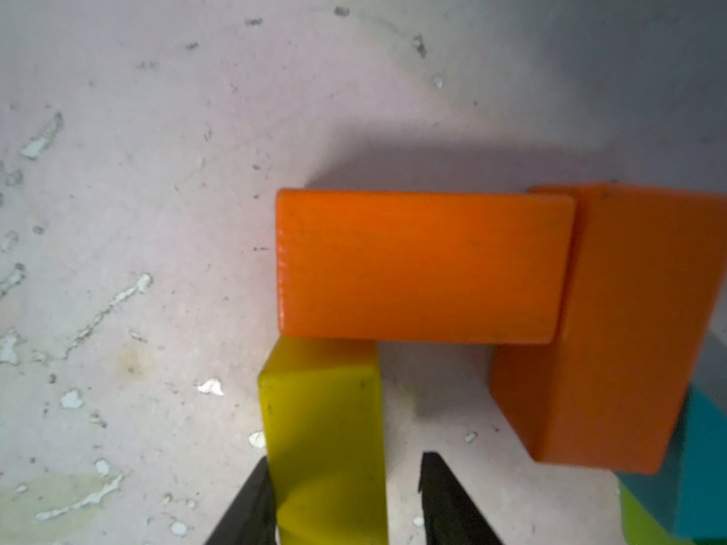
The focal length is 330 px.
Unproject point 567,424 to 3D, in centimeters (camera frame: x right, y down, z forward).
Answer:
(4.6, 3.2, 8.0)

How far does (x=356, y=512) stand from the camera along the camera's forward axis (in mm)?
82

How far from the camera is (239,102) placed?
0.291ft

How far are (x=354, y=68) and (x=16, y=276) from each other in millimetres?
117

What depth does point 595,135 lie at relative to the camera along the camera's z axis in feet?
0.310

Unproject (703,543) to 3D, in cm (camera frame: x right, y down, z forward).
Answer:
(8.6, 6.4, 9.1)

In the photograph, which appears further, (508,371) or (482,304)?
(508,371)

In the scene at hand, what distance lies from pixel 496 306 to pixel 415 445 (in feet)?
0.205

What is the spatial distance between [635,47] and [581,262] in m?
0.060

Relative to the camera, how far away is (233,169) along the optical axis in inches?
3.63

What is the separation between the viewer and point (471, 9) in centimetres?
8.7

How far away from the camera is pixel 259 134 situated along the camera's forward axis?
9.1 cm

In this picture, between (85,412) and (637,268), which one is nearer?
(637,268)

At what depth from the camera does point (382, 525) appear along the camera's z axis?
0.083 meters

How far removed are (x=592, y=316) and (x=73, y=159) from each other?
13.7cm

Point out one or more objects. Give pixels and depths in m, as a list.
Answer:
- orange brick (419,268): 0.071 m
- green brick (651,536): 0.108 m
- yellow brick (326,433): 0.076 m

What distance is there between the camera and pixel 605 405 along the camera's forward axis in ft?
0.258
